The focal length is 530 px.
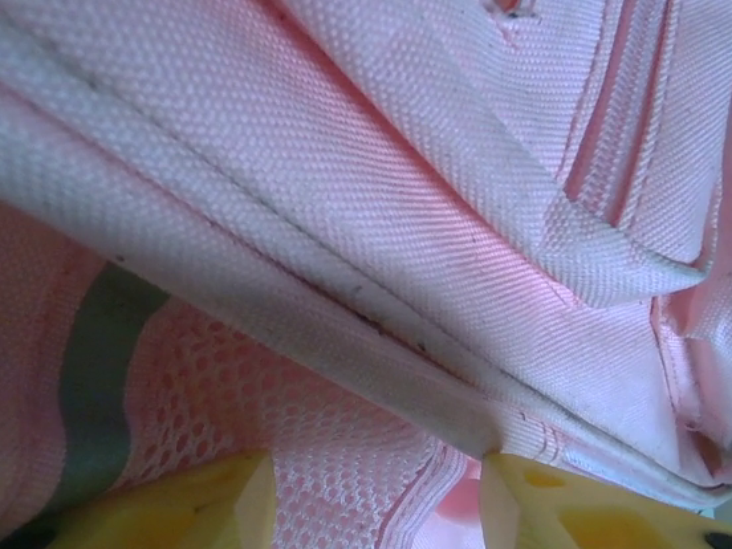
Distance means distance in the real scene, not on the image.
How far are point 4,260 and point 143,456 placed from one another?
0.033 m

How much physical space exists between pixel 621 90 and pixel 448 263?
0.050m

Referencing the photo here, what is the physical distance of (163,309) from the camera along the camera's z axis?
76 mm

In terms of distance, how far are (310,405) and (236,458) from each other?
1.5cm

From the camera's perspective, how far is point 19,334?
6.7 centimetres

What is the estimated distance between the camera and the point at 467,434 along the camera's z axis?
0.092 m

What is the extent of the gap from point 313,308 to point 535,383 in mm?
50

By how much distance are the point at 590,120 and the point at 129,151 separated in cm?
8.0

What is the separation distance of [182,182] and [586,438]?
0.099 m

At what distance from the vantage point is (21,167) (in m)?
0.053

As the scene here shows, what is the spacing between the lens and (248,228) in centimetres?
6.3

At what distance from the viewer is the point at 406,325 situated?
0.270 ft

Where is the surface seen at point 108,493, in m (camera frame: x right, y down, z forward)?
(-0.037, 0.031, 0.074)

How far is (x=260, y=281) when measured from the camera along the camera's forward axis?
67mm

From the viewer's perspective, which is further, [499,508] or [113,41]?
[499,508]

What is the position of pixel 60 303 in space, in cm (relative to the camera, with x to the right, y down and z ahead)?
(-4.1, 0.4, 7.0)

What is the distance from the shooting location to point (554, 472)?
0.081m

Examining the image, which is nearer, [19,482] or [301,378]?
[19,482]

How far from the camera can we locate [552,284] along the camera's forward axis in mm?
99

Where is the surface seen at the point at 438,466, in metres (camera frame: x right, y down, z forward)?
(0.014, 0.037, 0.101)
